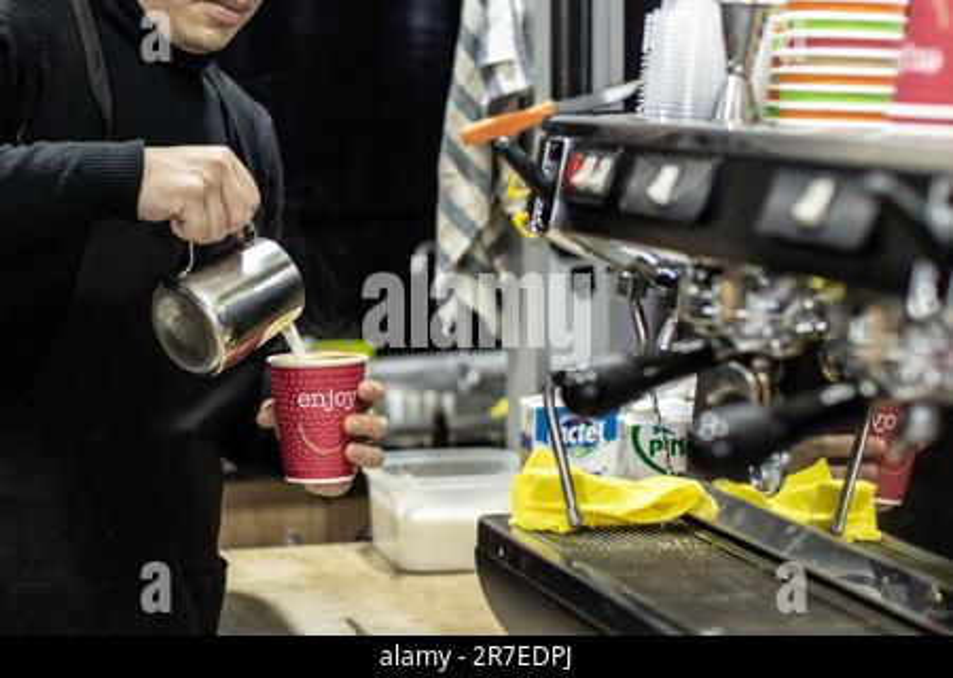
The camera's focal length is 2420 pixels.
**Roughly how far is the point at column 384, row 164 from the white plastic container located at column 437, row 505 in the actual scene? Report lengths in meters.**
Roughly 0.589 m in a straight line.

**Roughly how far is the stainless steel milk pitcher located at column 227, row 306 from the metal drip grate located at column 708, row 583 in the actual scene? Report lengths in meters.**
Roughly 0.393 m in a straight line.

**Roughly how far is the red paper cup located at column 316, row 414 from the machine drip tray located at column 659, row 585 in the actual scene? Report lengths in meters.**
Roughly 0.332 m in a straight line.

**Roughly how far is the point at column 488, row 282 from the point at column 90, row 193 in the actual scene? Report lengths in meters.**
Roughly 1.014 m in a straight line.

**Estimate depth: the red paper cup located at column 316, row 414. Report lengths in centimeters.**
About 178.7 cm from the camera.

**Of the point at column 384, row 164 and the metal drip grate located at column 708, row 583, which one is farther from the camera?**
The point at column 384, row 164, by depth.

